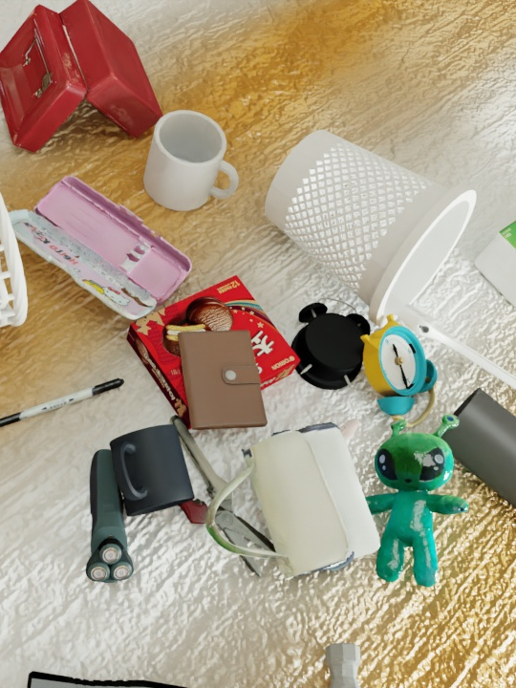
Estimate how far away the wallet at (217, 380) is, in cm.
97.6
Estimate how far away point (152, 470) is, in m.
0.847
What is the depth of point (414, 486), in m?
0.926
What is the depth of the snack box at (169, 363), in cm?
102.3
